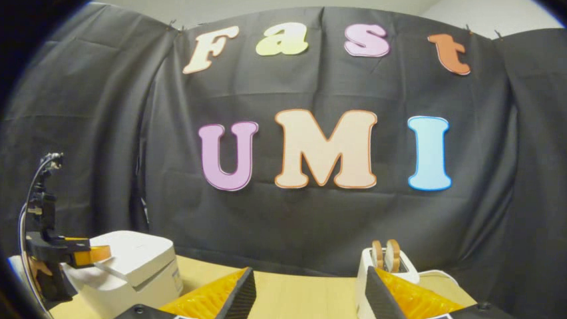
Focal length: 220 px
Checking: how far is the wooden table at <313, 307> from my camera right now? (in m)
0.434 m, roughly.
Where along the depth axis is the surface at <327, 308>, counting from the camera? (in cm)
I'd estimate 42.6 cm.
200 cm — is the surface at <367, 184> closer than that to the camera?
yes
